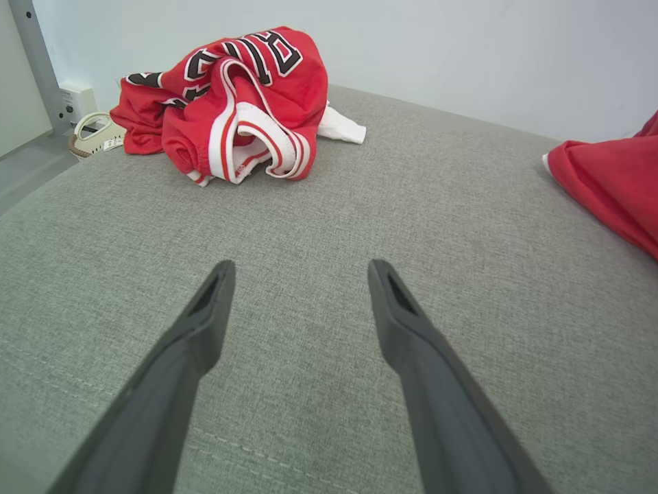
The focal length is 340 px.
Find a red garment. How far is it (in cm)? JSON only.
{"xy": [229, 110], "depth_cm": 22.7}
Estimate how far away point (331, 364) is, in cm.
16.4
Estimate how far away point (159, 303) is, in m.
0.183
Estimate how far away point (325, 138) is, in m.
0.300
